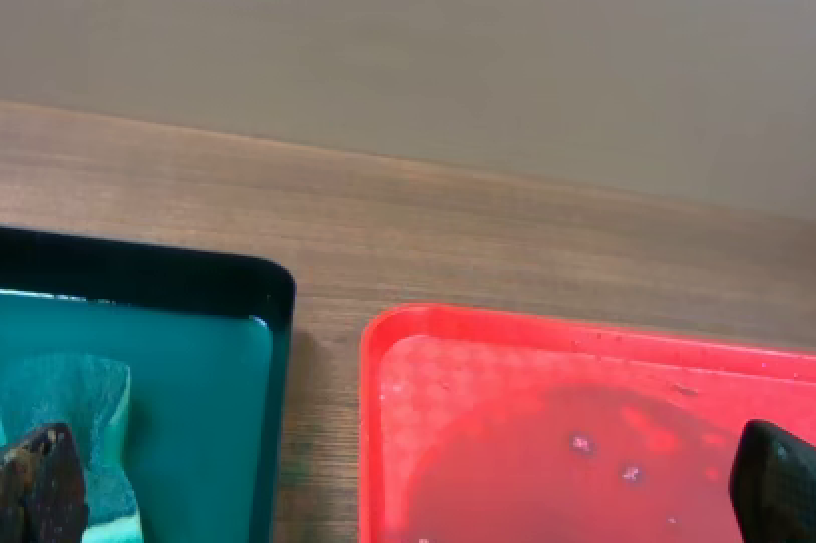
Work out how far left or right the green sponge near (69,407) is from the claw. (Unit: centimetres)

Left: 14 cm

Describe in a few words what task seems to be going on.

possibly cleaning a wet tray

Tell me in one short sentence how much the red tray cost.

I can't tell the red tray's price from a photo.

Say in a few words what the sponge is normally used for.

wiping and cleaning surfaces

